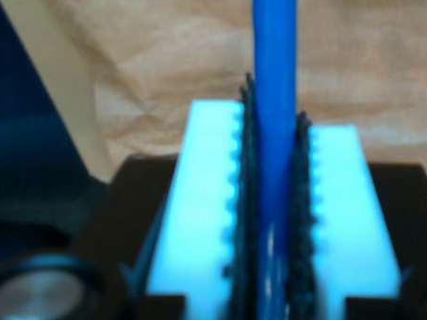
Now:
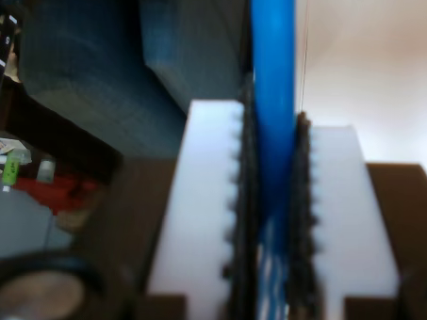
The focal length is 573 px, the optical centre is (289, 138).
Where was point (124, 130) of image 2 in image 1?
out of view
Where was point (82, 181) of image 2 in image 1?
out of view
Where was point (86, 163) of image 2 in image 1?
out of view
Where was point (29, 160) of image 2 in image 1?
out of view
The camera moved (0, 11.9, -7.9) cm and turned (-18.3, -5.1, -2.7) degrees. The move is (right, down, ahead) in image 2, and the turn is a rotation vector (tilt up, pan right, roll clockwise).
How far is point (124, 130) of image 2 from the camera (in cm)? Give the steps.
Same point in image 1: out of view, so can't triangulate
Estimated depth: about 126.0 cm
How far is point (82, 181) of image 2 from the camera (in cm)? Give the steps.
Same point in image 1: out of view, so can't triangulate
Estimated depth: about 330.9 cm
